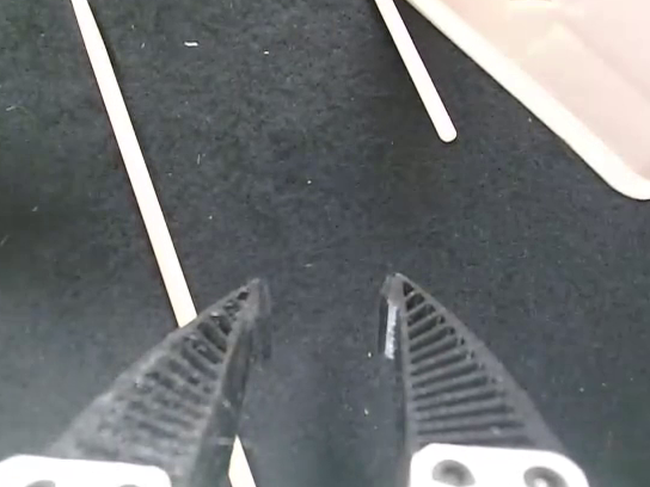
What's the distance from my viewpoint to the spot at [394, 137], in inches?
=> Approximately 7 inches.
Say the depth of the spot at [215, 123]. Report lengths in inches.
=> Estimated at 7 inches.
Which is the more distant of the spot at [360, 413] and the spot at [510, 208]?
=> The spot at [510, 208] lies farther out.
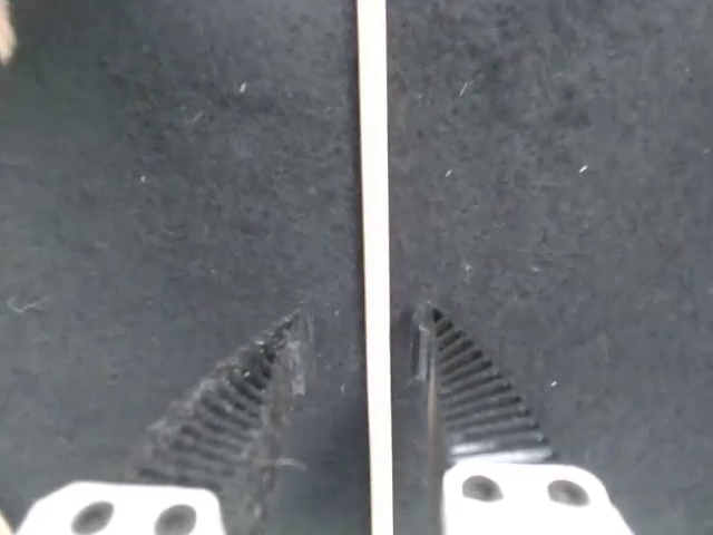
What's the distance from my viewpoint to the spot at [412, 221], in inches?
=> Approximately 5 inches.
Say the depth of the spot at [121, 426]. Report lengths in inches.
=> Estimated at 5 inches.
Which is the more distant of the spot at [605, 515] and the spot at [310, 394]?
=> The spot at [310, 394] lies farther out.
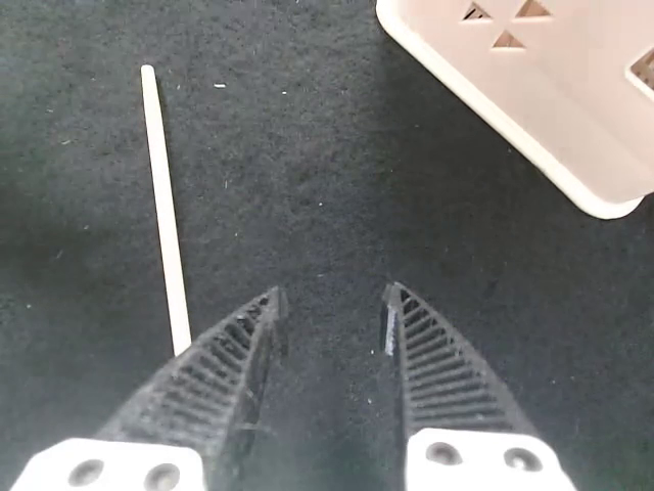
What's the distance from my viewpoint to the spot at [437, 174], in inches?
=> Approximately 7 inches.
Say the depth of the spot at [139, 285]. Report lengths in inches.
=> Estimated at 6 inches.
